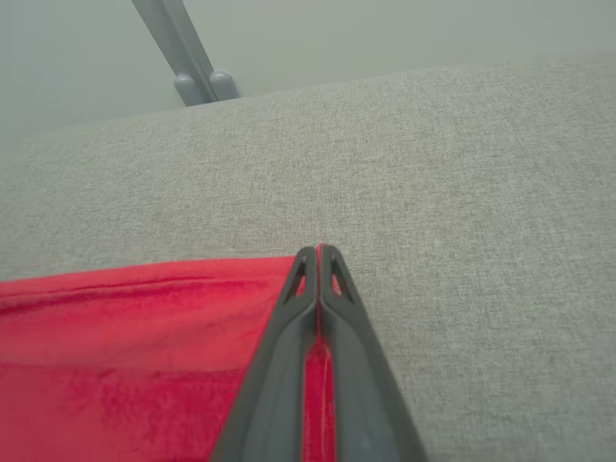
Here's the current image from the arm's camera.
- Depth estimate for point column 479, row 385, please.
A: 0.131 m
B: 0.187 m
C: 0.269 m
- A
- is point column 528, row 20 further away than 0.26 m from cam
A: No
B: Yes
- B
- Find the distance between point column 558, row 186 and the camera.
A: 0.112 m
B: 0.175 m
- B
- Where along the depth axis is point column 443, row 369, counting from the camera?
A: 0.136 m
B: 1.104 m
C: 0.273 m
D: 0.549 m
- A
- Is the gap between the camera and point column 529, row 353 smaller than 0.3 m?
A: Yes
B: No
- A
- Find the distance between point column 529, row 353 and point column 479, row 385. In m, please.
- 0.027 m.
